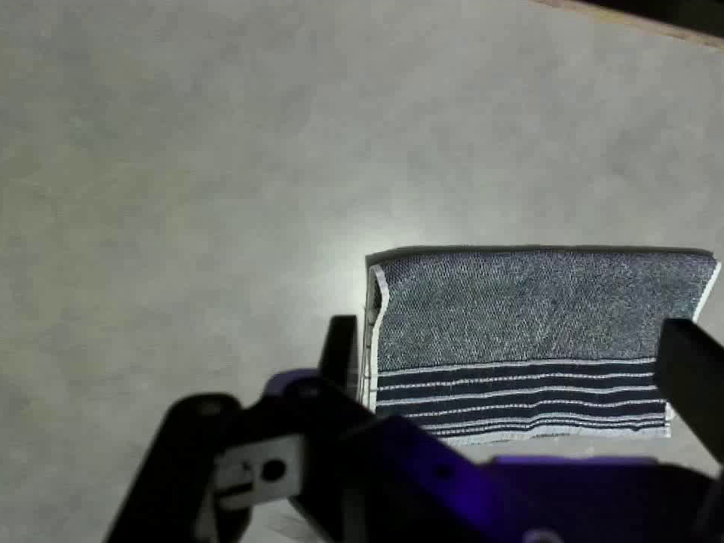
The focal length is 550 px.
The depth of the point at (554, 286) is 61.5cm.
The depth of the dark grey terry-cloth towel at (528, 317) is 62.0cm.
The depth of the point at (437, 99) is 53.3cm.
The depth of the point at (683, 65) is 55.9cm.
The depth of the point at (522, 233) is 59.9cm.
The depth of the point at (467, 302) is 60.8cm.
